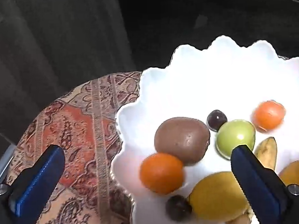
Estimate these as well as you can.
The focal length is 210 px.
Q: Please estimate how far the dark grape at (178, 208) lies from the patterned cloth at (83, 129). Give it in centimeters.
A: Around 18.2 centimeters, point to point.
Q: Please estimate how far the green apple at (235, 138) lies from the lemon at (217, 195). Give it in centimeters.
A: Around 6.8 centimeters, point to point.
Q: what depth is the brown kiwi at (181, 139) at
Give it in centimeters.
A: 20.7 centimeters or so.
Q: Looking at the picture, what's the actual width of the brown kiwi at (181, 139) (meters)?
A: 0.059 meters or so.
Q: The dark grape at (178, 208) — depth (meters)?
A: Estimated at 0.177 meters.
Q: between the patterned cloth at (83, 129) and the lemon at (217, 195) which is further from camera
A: The patterned cloth, I'd say.
